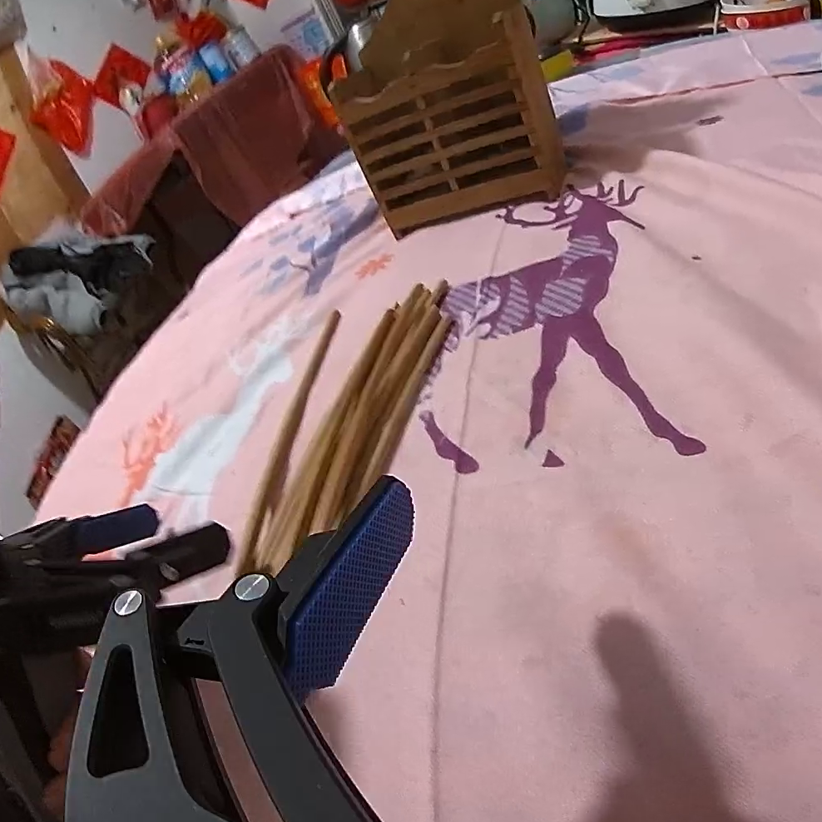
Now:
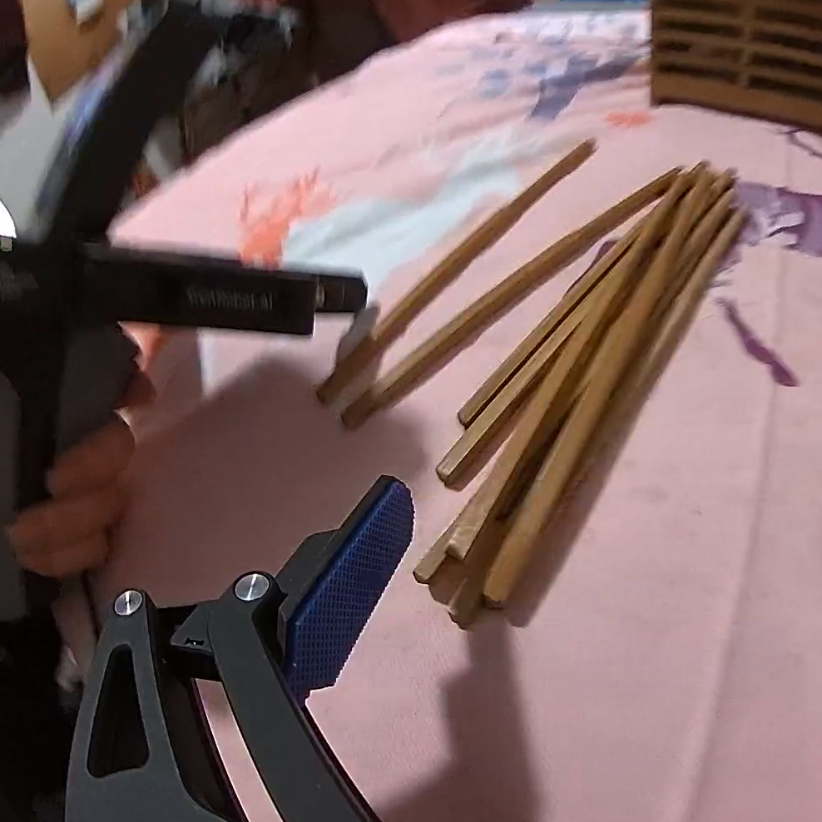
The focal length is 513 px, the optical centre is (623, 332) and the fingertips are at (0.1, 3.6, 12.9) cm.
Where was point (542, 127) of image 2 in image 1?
[310, 303]
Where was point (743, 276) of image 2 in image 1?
[441, 384]
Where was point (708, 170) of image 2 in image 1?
[418, 293]
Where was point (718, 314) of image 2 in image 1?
[419, 427]
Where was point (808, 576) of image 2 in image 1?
[492, 640]
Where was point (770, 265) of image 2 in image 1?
[464, 362]
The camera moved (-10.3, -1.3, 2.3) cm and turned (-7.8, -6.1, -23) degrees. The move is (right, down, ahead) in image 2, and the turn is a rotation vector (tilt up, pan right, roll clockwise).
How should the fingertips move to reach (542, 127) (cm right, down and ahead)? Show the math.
In image 1: (310, 303)
Lens distortion: too large to triangulate
Depth: about 28.2 cm
Right of the camera: about -4.8 cm
Down from the camera: about -12.0 cm
Offset = (right, down, depth) - fingertips = (-4.8, -12.0, 28.2) - (0.1, 3.6, 12.9) = (-4.9, -15.6, 15.3) cm
Between the fingers? no
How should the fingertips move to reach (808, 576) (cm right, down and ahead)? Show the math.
In image 1: (492, 640)
Lens distortion: too large to triangulate
Depth: about 11.9 cm
Right of the camera: about 4.9 cm
Down from the camera: about 6.5 cm
Offset = (right, down, depth) - fingertips = (4.9, 6.5, 11.9) - (0.1, 3.6, 12.9) = (4.8, 2.9, -1.0) cm
Between the fingers? no
